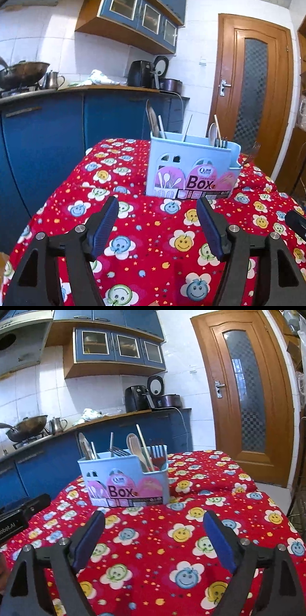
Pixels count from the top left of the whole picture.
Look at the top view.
range to the red flower-print tablecloth at (153, 236): 18.5 centimeters.
the light blue utensil box at (192, 168) observed depth: 24.5 centimeters.
the knife at (152, 120) range from camera: 27.3 centimeters.
